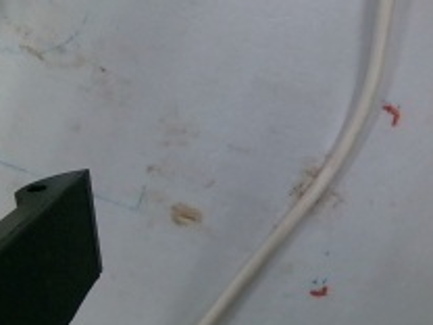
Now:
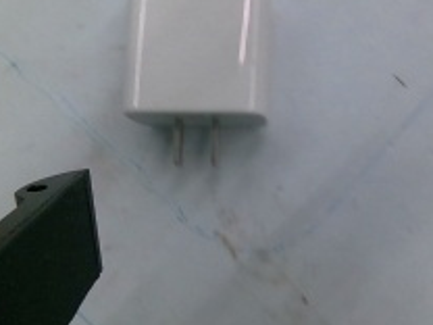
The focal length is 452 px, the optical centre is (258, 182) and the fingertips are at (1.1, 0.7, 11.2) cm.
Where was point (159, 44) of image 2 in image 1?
out of view
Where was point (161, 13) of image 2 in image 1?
out of view
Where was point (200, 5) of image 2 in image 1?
out of view
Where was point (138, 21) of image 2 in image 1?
out of view
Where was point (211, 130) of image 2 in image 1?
out of view
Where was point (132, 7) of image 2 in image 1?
out of view
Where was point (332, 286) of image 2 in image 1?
[118, 52]
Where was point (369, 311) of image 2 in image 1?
[150, 58]
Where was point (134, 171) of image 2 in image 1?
out of view
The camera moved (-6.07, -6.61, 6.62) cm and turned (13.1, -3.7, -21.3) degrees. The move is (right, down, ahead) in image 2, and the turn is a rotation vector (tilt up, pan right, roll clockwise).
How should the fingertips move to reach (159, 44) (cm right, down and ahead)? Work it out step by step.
Match in image 1: out of view, so can't triangulate
Depth ≈ 14.2 cm
Right of the camera = (x − centre x) × depth ÷ focal length = (159 − 258) × 14.2 ÷ 452 = -3.1 cm
Down from the camera = (y − centre y) × depth ÷ focal length = (44 − 182) × 14.2 ÷ 452 = -4.3 cm
From the fingertips = (right, down, depth) − fingertips = (-3.1, -4.3, 14.2) − (1.1, 0.7, 11.2) = (-4.2, -5.0, 3.0) cm
Between the fingers? no
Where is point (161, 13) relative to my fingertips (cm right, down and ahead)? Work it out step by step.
Match in image 1: out of view, so can't triangulate
Depth ≈ 14.3 cm
Right of the camera = (x − centre x) × depth ÷ focal length = (161 − 258) × 14.3 ÷ 452 = -3.1 cm
Down from the camera = (y − centre y) × depth ÷ focal length = (13 − 182) × 14.3 ÷ 452 = -5.3 cm
From the fingertips = (right, down, depth) − fingertips = (-3.1, -5.3, 14.3) − (1.1, 0.7, 11.2) = (-4.2, -6.0, 3.1) cm
Between the fingers? no
